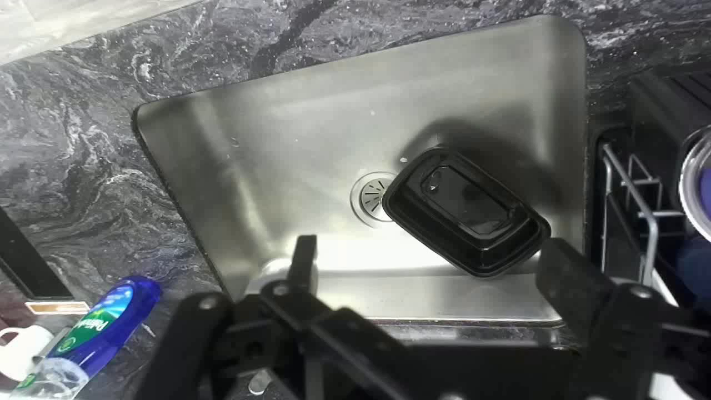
Check whether the distance from the camera to the black container near (466, 202) is below 30 centimetres. Answer yes or no. -> No.
Is the spot at (654, 58) in front of the drain near (372, 194), as seen from the camera? Answer yes or no. -> Yes.
Camera-wise, the steel sink near (289, 138) or the spot at (590, 68), which is closer? -> The spot at (590, 68).
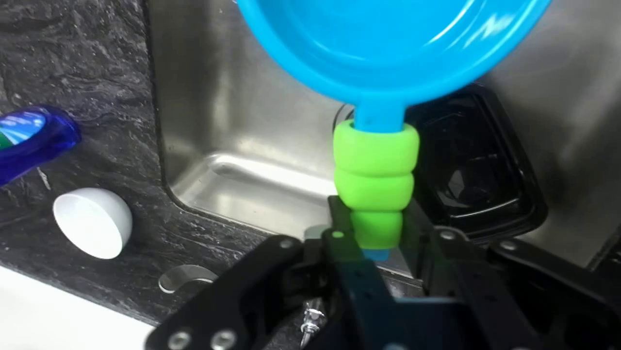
Check whether the distance from the camera to the black plastic container near (470, 160) is below 80 centimetres. Answer yes or no. -> Yes.
Is the spot at (599, 300) in front of the spot at (343, 14), as seen from the camera? Answer yes or no. -> Yes.
Camera-wise, the green handle near (375, 166) or the spot at (24, 184), which is closer? -> The green handle near (375, 166).
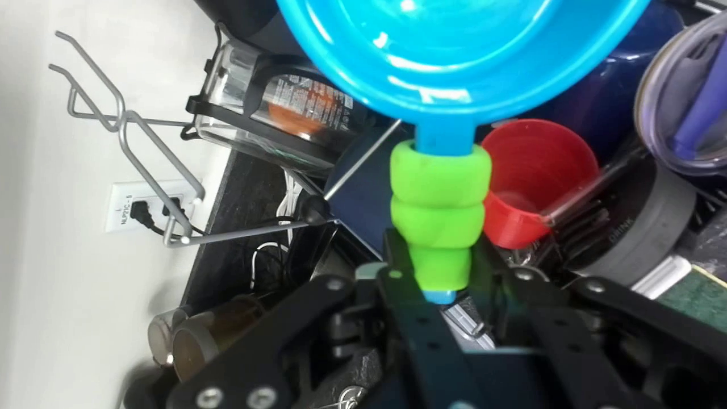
Check whether the distance from the camera to the green handle near (442, 211) is below 30 centimetres. Answer yes or no. -> Yes.
Is the spot at (689, 84) in front of the spot at (507, 326), as seen from the camera? Answer yes or no. -> No.
Camera-wise, the spot at (331, 57) or the spot at (334, 321), which is closer? -> The spot at (334, 321).
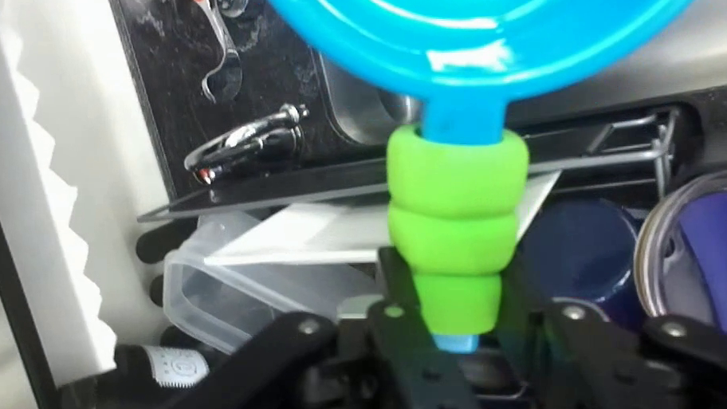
Check whether the distance from the camera to the spot at (713, 308) is below 50 centimetres. Answer yes or no. -> Yes.
Is the spot at (167, 324) in front of the spot at (697, 182), as seen from the camera? Answer yes or no. -> No.
Camera-wise, the spot at (597, 407) or the sink near (724, 13), which is closer? -> The spot at (597, 407).
